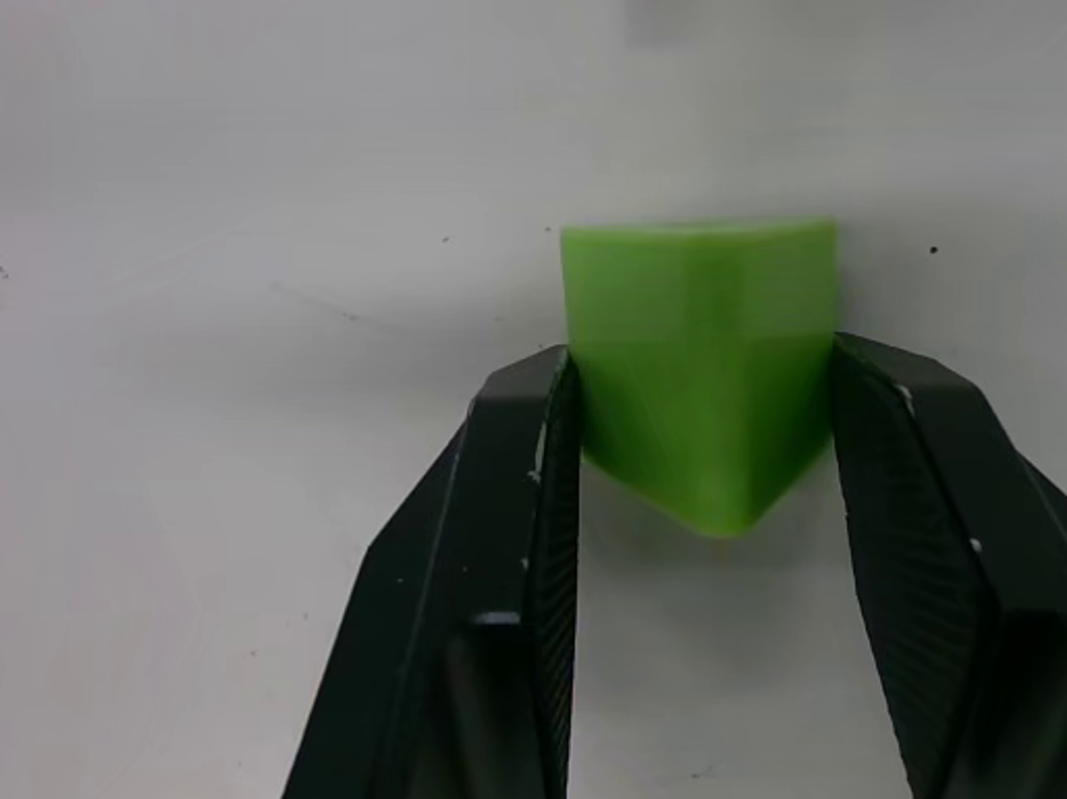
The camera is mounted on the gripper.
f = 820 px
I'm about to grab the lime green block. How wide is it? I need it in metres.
From the image, the width of the lime green block is estimated at 0.027 m.

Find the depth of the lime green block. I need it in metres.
From the viewpoint of this photo, the lime green block is 0.080 m away.

